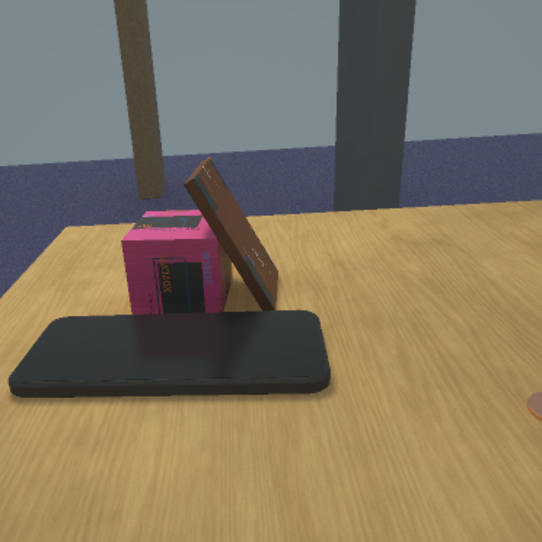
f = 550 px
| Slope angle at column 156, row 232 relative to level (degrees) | 0 |
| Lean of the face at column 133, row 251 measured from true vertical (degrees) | 0 |
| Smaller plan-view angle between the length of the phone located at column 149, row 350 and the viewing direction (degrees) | 89 |
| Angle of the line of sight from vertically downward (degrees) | 69 |
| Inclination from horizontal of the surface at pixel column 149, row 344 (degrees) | 0 |
